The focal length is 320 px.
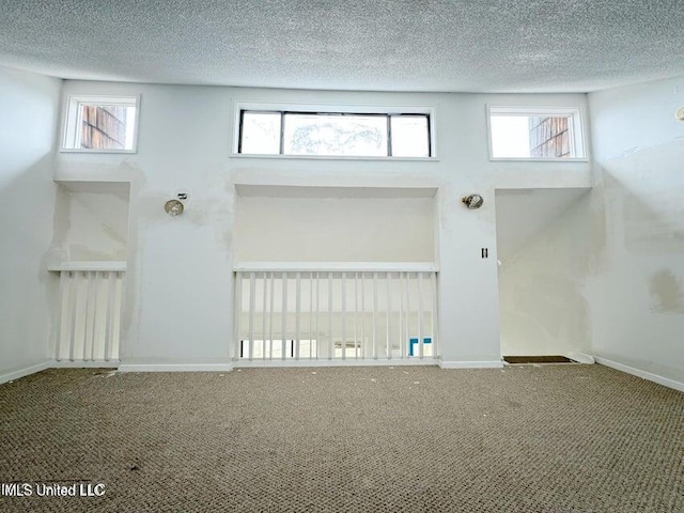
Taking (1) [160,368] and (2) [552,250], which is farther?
(2) [552,250]

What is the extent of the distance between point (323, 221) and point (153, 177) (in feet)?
5.35

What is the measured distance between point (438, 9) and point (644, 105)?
211cm

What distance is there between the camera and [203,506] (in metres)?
1.05

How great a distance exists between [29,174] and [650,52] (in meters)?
4.66

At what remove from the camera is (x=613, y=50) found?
209 cm

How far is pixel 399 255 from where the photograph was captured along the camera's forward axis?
12.5 ft

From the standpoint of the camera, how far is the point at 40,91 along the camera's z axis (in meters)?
2.72

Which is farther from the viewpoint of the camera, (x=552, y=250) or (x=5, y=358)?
(x=552, y=250)

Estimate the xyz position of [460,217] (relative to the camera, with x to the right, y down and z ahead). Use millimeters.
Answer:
(1104, -365, 2977)

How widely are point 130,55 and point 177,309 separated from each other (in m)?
1.98

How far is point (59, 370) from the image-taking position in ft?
8.98

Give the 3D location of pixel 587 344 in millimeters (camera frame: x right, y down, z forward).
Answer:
(2441, 877, 3168)

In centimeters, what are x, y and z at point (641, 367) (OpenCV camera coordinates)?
(244, 90, 259)

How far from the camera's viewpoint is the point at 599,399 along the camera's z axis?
2.07 metres

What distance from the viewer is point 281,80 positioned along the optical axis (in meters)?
2.76

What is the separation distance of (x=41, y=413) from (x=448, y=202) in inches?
129

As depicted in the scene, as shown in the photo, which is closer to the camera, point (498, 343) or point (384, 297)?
point (498, 343)

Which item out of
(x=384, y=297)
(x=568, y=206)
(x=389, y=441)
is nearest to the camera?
(x=389, y=441)

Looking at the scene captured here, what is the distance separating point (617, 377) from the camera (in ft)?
8.36

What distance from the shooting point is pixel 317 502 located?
42.0 inches

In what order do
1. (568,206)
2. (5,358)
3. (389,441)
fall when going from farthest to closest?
(568,206) > (5,358) > (389,441)

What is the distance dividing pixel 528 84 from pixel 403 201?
1442mm
